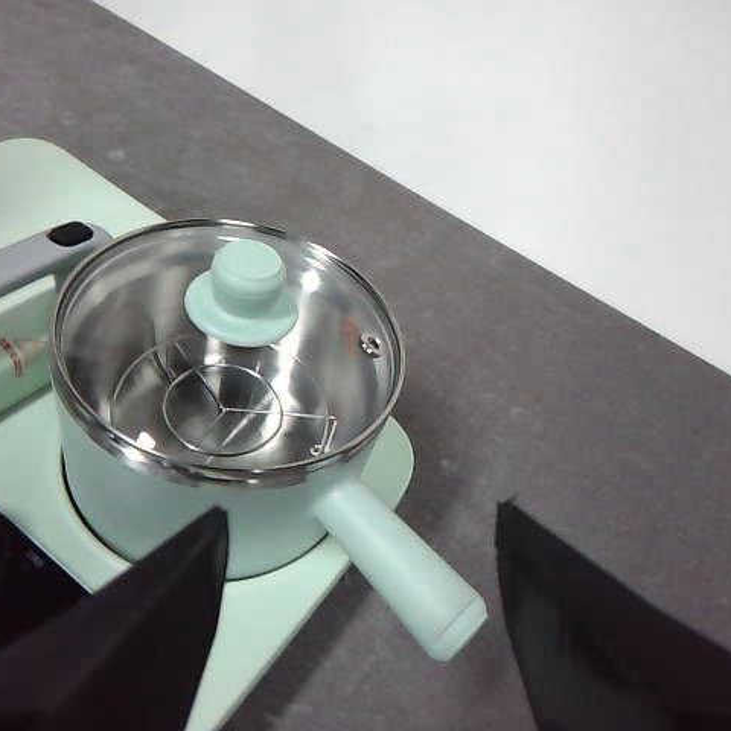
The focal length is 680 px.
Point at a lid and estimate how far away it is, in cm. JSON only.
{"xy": [212, 381], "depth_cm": 37.2}
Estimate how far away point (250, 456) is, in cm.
35.3
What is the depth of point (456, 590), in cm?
27.9
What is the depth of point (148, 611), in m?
0.086
